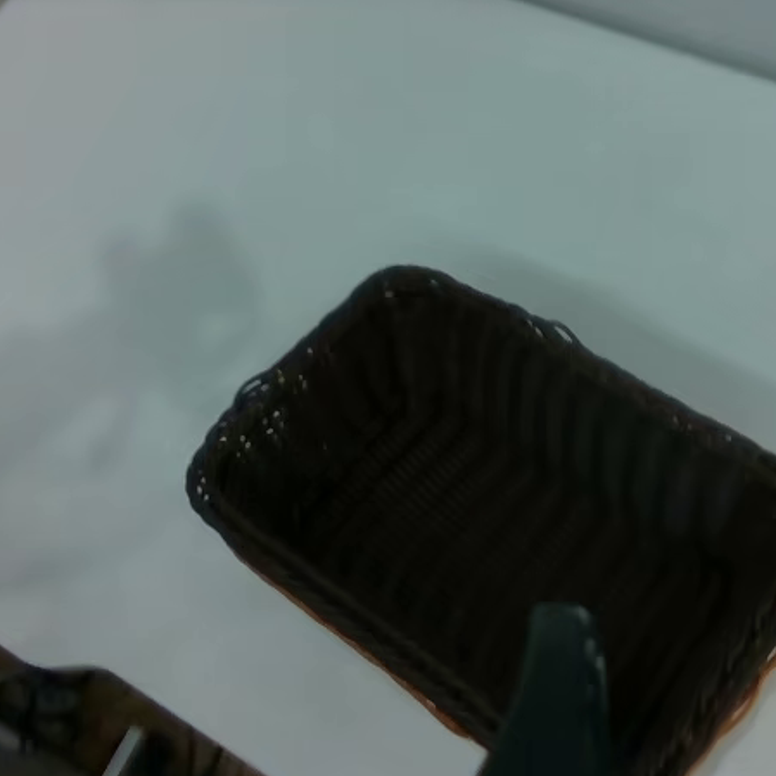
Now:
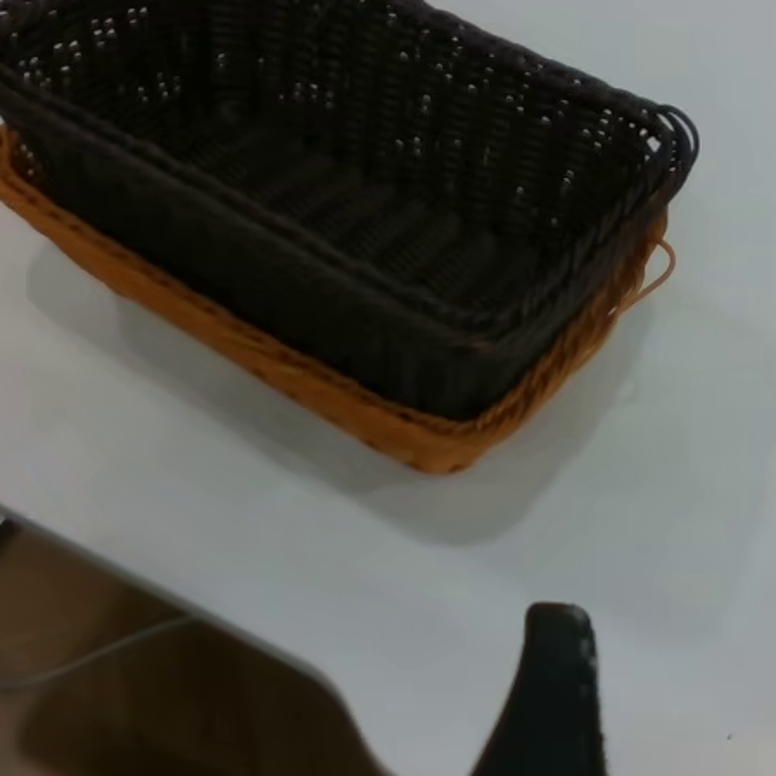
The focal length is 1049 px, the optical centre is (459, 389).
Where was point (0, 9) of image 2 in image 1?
[222, 430]
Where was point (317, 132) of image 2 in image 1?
[495, 426]
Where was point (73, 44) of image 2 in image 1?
[283, 422]
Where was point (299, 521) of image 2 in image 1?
out of view
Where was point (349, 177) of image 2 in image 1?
[526, 468]
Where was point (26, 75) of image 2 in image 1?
[248, 468]
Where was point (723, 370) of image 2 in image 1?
out of view
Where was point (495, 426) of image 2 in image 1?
out of view
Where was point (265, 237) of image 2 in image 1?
[433, 698]
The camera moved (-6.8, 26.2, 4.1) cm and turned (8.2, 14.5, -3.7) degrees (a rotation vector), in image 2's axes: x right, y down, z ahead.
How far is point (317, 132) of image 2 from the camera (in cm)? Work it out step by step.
Match in image 1: (495, 426)
Lens distortion: small
Corrected for the turn = (495, 426) rotated by (-8.2, -14.5, 3.7) degrees = (216, 575)
Disparity in y = 575 − 132 = 443 px
Pixels from centre = 575 − 389 = 186 px
Depth = (focal length × move down − pixels from centre × move ahead) ÷ disparity = (1049 × 26.2 − 186 × 4.1) ÷ 443 = (27483.8 − 762.6) ÷ 443 = 26721.2 ÷ 443 = 60.3 cm
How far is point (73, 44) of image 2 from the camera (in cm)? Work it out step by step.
Match in image 1: (283, 422)
Lens distortion: small
Corrected for the turn = (283, 422) rotated by (-8.2, -14.5, 3.7) degrees = (-21, 562)
Disparity in y = 562 − 44 = 518 px
Pixels from centre = 562 − 389 = 173 px
Depth = (focal length × move down − pixels from centre × move ahead) ÷ disparity = (1049 × 26.2 − 173 × 4.1) ÷ 518 = (27483.8 − 709.3) ÷ 518 = 26774.5 ÷ 518 = 51.7 cm
